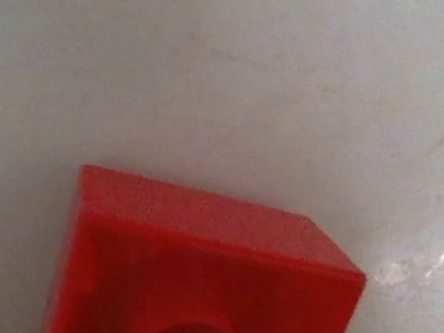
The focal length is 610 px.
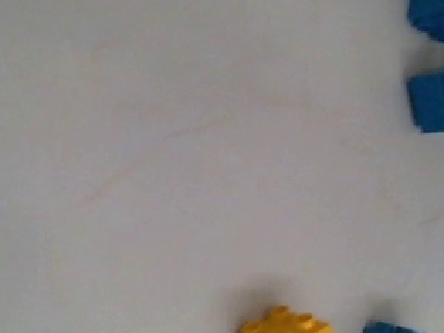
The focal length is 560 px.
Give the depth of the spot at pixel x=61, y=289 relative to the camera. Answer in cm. 20.4 centimeters
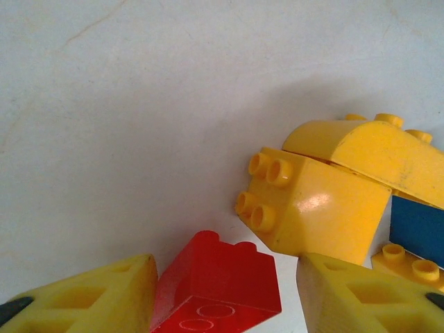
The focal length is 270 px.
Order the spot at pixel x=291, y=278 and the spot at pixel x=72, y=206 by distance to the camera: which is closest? The spot at pixel x=72, y=206
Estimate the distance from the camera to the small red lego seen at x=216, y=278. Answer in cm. 8.1 centimeters
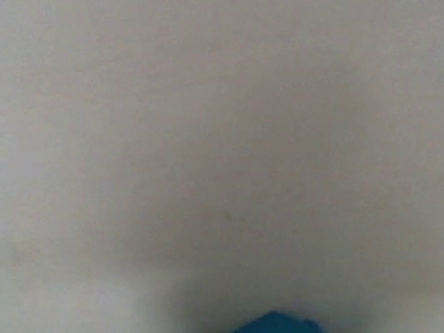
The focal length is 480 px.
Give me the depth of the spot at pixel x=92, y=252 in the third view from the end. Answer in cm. 21.1 centimeters
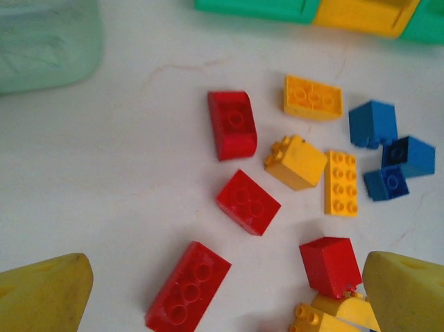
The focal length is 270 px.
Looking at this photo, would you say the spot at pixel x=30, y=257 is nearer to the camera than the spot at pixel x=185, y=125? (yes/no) Yes
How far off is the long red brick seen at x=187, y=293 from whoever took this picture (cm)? 18.7 centimeters
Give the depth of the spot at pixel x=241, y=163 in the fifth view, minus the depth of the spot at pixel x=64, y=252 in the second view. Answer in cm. 4.3 centimeters
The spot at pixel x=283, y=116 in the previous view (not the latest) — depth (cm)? 10.9 centimeters
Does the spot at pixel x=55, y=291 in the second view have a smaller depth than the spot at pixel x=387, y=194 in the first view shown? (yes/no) No
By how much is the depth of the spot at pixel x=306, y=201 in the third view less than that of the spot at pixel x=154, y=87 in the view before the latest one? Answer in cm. 2.7 centimeters
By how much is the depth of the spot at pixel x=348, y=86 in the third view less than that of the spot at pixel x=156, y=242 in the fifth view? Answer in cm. 9.2 centimeters
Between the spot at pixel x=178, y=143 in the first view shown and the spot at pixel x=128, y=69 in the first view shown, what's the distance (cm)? 1.2 centimeters
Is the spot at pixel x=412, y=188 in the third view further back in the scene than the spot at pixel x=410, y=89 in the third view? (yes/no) No
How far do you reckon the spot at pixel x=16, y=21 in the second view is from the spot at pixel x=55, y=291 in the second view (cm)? 9.8 centimeters
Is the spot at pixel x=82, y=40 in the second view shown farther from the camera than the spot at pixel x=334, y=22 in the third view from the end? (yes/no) Yes
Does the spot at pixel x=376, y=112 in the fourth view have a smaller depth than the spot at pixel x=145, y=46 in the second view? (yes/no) Yes
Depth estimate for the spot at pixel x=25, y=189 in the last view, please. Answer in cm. 18.9 centimeters
